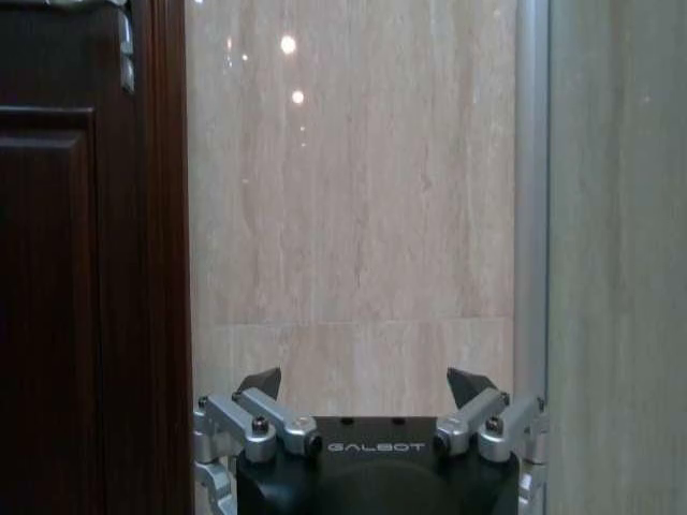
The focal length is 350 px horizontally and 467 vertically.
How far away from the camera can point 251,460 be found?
4.76 inches

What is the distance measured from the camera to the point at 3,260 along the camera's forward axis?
23.41 inches

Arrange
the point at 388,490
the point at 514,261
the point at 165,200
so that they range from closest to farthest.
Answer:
the point at 388,490, the point at 165,200, the point at 514,261

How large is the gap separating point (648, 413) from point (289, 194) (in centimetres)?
68.6

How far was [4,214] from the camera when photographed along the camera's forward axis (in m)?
0.59

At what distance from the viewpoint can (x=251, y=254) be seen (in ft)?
1.76

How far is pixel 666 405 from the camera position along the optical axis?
0.61 metres

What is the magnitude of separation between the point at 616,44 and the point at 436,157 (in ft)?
1.16

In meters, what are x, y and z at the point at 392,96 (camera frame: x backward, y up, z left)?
(-0.554, 0.199, -0.072)

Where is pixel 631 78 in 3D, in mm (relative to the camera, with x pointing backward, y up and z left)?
(-602, 239, -495)

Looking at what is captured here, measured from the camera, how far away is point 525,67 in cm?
55.7

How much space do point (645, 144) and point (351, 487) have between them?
29.58 inches

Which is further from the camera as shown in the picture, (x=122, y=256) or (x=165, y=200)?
(x=122, y=256)

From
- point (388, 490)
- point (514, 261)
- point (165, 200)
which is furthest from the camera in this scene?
point (514, 261)

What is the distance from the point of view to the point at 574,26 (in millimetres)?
569

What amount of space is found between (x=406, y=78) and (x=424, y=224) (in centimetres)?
17.8

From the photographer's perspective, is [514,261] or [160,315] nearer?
[160,315]

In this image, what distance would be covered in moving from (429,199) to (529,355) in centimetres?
24.7

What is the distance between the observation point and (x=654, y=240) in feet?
2.00

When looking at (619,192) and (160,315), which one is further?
(619,192)

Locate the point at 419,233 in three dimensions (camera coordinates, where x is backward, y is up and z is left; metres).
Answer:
(-0.566, 0.035, -0.117)

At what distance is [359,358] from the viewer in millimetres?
558

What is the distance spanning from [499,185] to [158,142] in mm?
535
